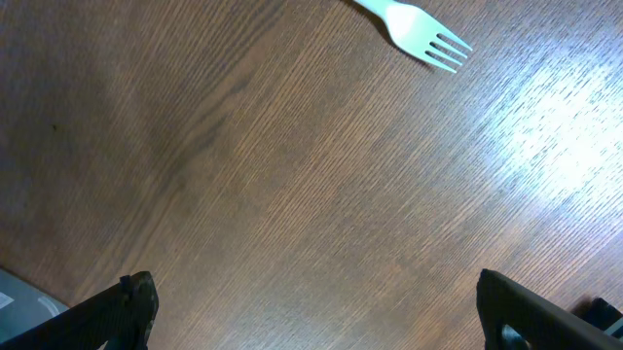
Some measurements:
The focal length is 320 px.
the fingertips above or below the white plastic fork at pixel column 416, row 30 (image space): Below
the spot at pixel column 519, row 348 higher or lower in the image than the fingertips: Lower
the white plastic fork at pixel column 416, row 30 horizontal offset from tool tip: Right 6.9 centimetres
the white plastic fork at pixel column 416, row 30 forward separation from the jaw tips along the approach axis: 15.2 centimetres
